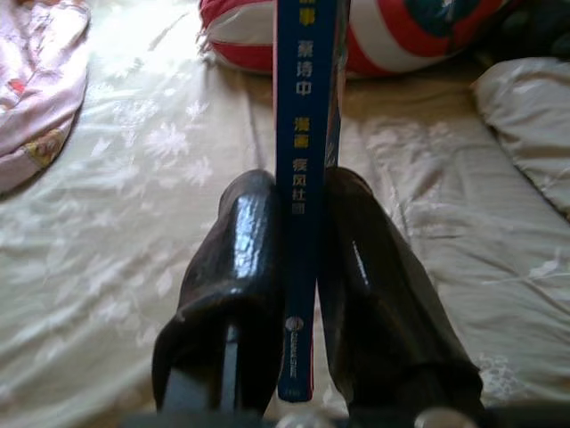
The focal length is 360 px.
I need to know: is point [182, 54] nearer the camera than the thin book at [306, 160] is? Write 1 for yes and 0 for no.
0

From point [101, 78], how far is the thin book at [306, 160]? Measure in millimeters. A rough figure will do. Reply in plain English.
About 845 millimetres apart.

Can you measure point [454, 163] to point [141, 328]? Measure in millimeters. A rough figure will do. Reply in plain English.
Approximately 579 millimetres.

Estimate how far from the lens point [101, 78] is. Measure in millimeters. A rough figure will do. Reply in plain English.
It's roughly 765 millimetres from the lens.

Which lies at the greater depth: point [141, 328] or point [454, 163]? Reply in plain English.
The farther one is point [454, 163].

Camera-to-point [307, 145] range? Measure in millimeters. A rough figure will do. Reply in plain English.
It's roughly 71 millimetres from the lens.

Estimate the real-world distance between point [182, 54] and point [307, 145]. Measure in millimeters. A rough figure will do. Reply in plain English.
Close to 892 millimetres.

